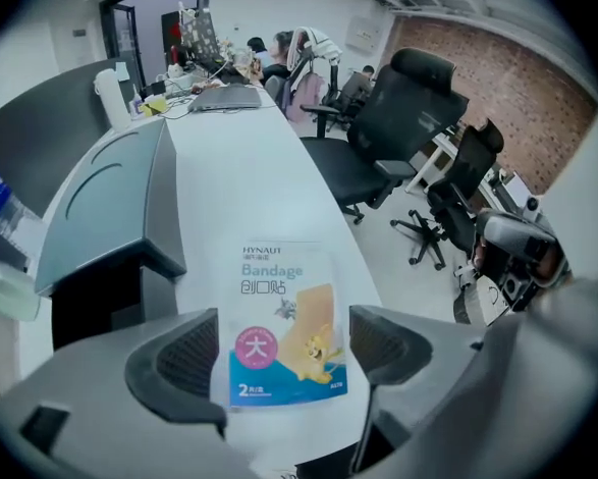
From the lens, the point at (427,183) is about 206.5 cm away.
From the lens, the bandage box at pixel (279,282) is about 13.6 cm away.
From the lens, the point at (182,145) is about 21.6 cm away.
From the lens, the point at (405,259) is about 119.9 cm away.
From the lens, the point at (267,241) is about 16.0 cm away.
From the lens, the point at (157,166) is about 10.7 cm away.
